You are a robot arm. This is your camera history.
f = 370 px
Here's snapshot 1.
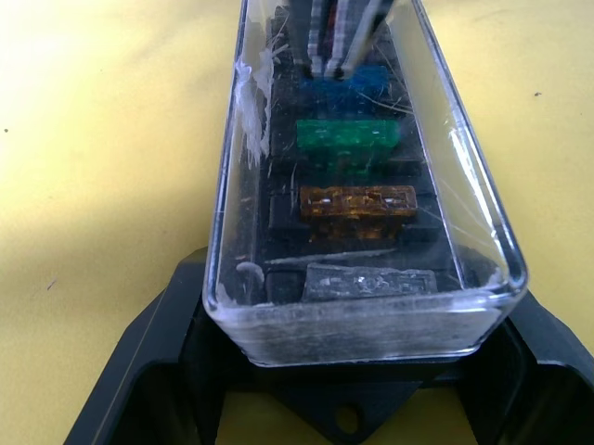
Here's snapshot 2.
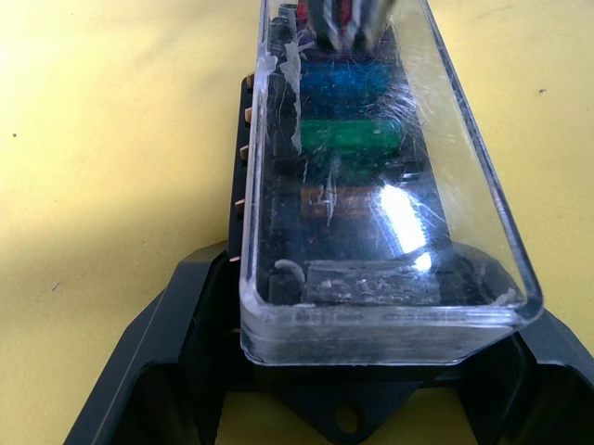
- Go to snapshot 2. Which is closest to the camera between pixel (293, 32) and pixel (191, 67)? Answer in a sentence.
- Pixel (293, 32) is in front.
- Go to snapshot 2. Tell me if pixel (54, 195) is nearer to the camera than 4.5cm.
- no
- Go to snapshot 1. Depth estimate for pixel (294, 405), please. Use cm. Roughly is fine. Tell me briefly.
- About 7cm from the camera.
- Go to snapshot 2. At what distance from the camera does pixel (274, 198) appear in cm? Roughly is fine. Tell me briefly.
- Depth: 6cm.
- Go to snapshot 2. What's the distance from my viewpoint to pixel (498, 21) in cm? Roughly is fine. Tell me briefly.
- Roughly 15cm from the viewpoint.
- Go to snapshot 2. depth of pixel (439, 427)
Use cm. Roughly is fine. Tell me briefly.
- 7cm, roughly.
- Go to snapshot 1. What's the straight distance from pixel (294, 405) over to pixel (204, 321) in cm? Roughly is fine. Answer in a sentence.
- I'd say 2cm.
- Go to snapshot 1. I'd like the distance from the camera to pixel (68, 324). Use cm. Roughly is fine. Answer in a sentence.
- I'd estimate 9cm.
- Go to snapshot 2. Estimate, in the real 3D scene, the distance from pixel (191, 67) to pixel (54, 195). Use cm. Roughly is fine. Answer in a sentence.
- I'd say 7cm.
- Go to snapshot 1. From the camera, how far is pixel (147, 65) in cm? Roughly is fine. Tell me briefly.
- Close to 14cm.
